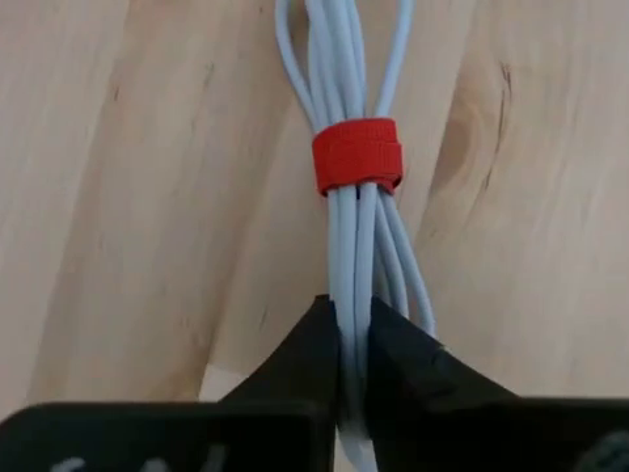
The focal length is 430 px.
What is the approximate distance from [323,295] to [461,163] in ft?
0.164

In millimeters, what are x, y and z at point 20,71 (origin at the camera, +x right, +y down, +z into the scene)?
(-80, -44, 114)

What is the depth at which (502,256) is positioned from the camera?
111mm

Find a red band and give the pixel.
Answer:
(358, 155)

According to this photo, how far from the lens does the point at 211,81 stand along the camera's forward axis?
11.3cm

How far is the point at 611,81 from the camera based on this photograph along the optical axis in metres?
0.112

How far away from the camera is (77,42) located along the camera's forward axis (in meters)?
0.114

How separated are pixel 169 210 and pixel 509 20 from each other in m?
0.103

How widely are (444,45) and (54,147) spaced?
0.352ft

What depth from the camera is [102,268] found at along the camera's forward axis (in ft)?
0.366

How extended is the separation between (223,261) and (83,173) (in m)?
0.044

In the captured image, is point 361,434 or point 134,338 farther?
point 134,338

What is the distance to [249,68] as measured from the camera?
0.113 metres

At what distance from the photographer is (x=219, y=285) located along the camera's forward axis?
0.364ft

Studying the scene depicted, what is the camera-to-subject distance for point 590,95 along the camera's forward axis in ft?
0.367

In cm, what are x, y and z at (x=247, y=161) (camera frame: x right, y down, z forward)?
(-1.8, -1.9, 11.2)
